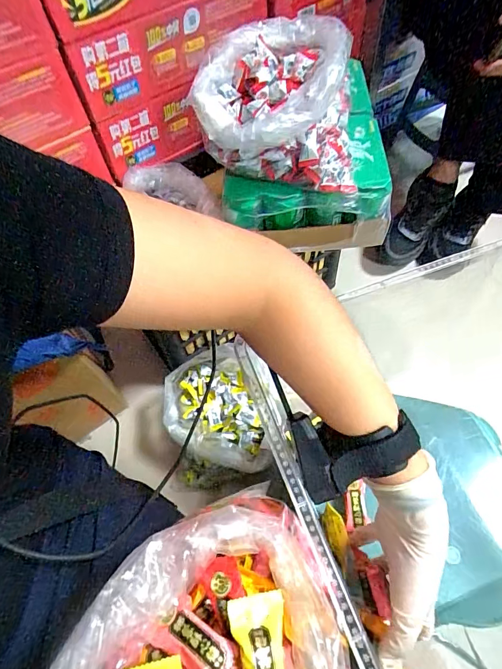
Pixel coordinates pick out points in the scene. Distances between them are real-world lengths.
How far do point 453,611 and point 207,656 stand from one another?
11.28 inches

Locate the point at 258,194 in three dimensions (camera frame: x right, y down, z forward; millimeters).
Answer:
(12, -218, 594)

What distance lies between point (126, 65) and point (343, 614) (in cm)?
79.6

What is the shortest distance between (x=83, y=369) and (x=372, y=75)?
1.12 meters

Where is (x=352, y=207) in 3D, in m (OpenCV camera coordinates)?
(0.153, -0.192, 0.574)

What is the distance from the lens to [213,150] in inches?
21.45

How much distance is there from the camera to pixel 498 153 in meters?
0.78

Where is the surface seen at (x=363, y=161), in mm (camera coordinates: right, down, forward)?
(172, -266, 584)

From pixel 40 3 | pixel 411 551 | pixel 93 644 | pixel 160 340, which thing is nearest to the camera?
pixel 93 644

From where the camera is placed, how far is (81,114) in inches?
26.36

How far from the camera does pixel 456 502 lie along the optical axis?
0.43m

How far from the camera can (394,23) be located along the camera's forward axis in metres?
0.98

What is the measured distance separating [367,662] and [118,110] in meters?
0.82

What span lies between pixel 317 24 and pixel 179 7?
0.26 m

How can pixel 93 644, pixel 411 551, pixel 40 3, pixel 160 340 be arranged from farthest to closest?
pixel 160 340 → pixel 40 3 → pixel 411 551 → pixel 93 644

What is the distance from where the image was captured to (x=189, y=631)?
234mm

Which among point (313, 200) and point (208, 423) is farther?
point (208, 423)

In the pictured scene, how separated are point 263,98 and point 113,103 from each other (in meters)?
0.34

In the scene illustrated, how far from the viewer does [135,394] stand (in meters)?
0.84

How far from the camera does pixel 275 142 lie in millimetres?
513

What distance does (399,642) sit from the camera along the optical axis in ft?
0.93

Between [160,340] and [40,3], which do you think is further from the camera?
[160,340]

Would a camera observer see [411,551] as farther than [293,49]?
No
